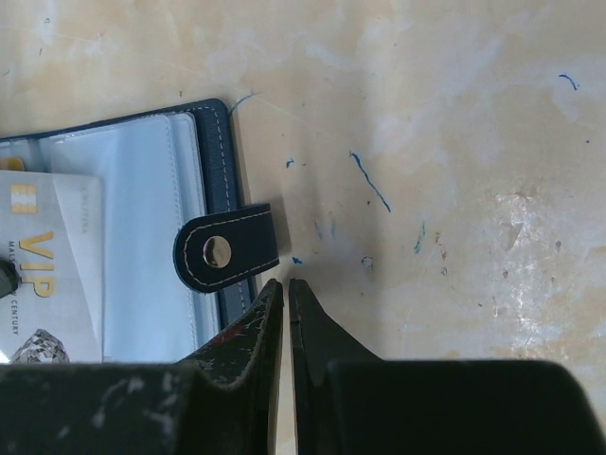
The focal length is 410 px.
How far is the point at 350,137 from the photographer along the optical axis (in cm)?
14.1

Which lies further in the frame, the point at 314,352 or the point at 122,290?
the point at 122,290

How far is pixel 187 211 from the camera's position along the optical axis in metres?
0.148

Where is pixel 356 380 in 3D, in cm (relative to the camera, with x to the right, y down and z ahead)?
(0.4, 1.2, 3.3)

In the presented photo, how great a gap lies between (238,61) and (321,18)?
33 millimetres

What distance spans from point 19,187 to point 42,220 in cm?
1.5

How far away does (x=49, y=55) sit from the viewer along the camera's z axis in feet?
0.540

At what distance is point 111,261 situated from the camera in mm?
157

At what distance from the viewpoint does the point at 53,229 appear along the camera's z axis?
15.7 cm

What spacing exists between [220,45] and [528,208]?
0.392ft

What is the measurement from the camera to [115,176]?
0.154 m

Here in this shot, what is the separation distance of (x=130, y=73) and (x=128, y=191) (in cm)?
4.6

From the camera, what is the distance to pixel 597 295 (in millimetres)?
130

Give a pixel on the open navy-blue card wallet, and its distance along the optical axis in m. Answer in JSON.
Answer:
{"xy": [217, 152], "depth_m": 0.147}

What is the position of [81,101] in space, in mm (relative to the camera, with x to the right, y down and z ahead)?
(-89, -51, 164)

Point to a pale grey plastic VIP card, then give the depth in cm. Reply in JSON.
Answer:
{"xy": [28, 256], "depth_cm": 15.8}

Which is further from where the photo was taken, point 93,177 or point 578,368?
point 93,177

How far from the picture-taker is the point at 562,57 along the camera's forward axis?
0.123 metres

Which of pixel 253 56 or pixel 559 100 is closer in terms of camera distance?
pixel 559 100
